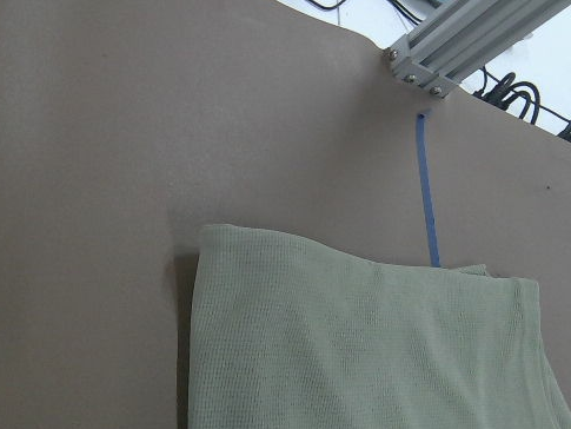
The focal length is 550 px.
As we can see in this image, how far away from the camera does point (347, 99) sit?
458mm

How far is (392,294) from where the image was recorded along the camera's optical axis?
398mm

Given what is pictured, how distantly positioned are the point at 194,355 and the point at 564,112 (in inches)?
33.02

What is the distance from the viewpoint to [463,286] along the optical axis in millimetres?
442

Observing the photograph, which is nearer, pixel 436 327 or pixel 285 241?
pixel 285 241

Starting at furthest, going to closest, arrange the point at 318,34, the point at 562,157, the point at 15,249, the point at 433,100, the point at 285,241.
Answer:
the point at 562,157 > the point at 433,100 > the point at 318,34 > the point at 285,241 > the point at 15,249

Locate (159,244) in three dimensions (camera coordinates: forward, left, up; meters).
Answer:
(0.311, 0.072, -0.017)

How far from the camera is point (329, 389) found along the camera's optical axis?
0.34 m

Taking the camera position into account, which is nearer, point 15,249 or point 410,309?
point 15,249

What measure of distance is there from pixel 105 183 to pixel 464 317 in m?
0.29

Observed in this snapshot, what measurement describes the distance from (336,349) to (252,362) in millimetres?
64

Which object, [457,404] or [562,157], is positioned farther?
[562,157]

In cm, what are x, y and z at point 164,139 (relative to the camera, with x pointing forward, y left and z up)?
(34.1, 7.6, 4.7)

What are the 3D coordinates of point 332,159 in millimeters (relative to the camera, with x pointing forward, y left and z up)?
(420, -35, 41)

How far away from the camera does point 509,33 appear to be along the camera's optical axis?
45.3 centimetres

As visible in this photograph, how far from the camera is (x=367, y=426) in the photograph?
0.34 metres

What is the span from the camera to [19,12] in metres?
0.32

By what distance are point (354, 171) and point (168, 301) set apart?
19.3cm

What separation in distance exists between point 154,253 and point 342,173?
0.562 feet

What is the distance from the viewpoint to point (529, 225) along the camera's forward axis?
1.767 ft

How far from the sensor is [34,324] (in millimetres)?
256

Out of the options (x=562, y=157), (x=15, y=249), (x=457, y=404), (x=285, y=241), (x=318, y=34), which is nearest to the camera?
(x=15, y=249)

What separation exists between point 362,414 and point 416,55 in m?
0.30
